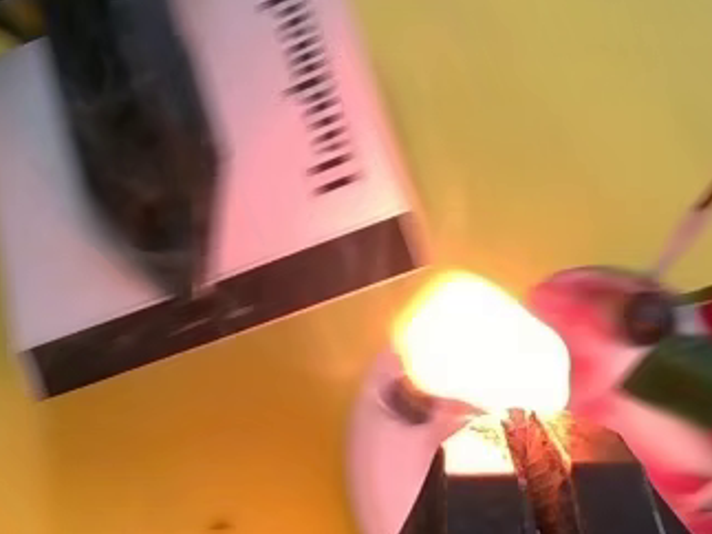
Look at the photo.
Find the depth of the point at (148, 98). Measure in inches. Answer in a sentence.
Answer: The distance between the lens and the point at (148, 98) is 6 in.
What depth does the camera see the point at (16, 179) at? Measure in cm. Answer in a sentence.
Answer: The point at (16, 179) lies at roughly 18 cm from the camera.
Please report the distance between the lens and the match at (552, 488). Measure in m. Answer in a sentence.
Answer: From the viewpoint of this photo, the match at (552, 488) is 0.08 m away.
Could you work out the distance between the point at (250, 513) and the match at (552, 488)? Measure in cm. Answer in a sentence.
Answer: The distance separating the point at (250, 513) and the match at (552, 488) is roughly 14 cm.
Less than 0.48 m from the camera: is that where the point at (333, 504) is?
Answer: yes
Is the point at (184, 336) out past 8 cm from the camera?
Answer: yes
